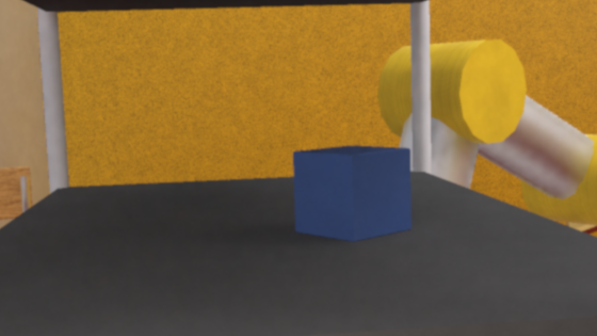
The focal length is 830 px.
Verify: the block located at (352, 192) has smaller depth from the camera than the spot at (436, 173).
yes

Verify: the spot at (552, 173) has smaller depth from the camera than the spot at (584, 329).
no

Verify: the spot at (424, 210) has smaller depth from the camera than the spot at (182, 280).
no

Verify: the spot at (278, 294) has smaller depth from the camera than the spot at (354, 0).
yes

If you stretched a string from the block located at (352, 192) straight to the spot at (552, 173), how long would it be?
596 mm

